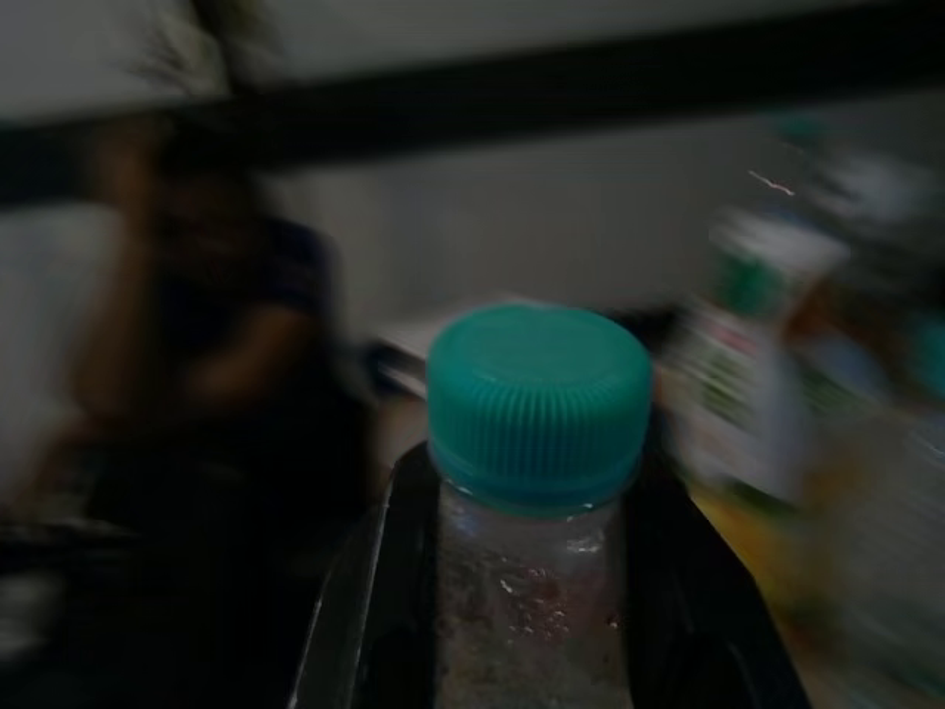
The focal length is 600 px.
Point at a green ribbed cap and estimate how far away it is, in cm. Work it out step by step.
Position in the image: (539, 390)
Edges: (428, 410), (648, 410)
Apparent size = 648 − 428 = 220 px
Real size ≈ 2.6 cm
Distance = focal length × real size / apparent size = 600 × 2.6 / 220 = 7.1 cm
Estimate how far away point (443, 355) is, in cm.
7.3
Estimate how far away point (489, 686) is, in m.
0.082
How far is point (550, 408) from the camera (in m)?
0.064
